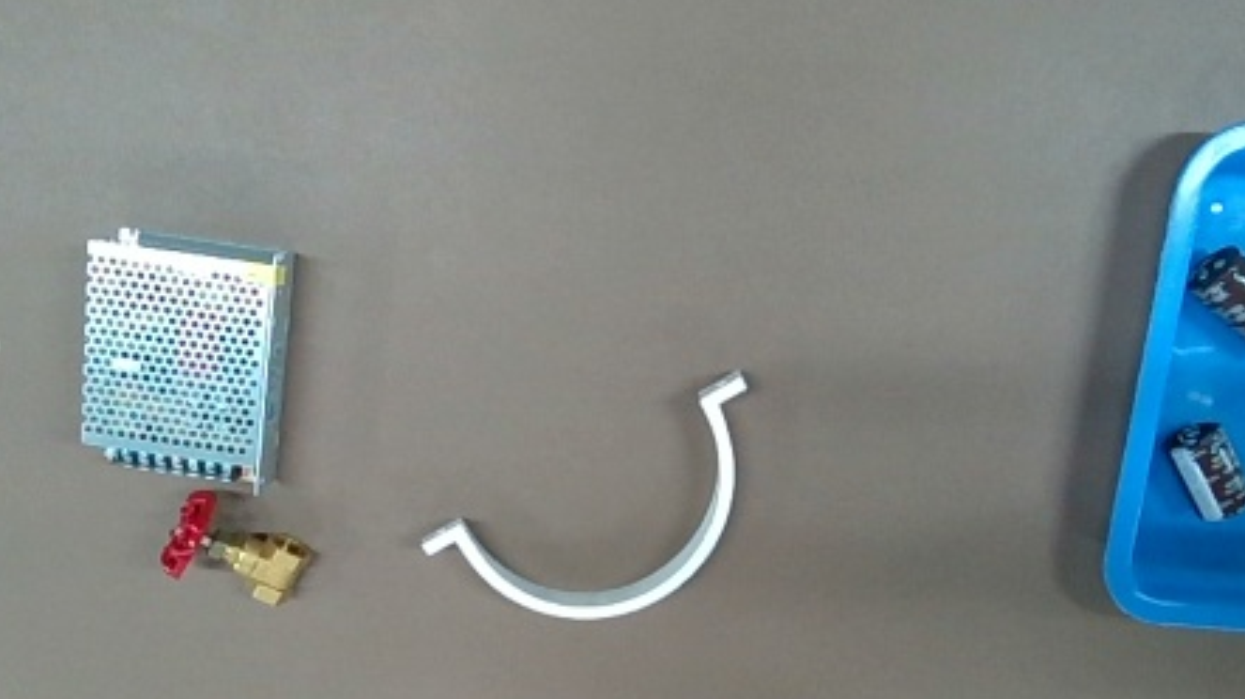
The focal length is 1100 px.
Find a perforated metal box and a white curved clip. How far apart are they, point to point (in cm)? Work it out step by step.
Perforated metal box: at (187, 319), depth: about 57.0 cm
White curved clip: at (587, 604), depth: about 61.7 cm
Gap across the image: about 26.1 cm
Depth gap = 61.7 - 57.0 = 4.7 cm
Straight-line distance = sqrt(gap across the image^2 + depth gap^2) = sqrt(26.1^2 + 4.7^2) = 26.5 cm
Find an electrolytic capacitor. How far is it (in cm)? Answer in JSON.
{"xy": [1232, 286], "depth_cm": 55.2}
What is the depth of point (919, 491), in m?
0.614
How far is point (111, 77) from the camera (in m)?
0.577
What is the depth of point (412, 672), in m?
0.651
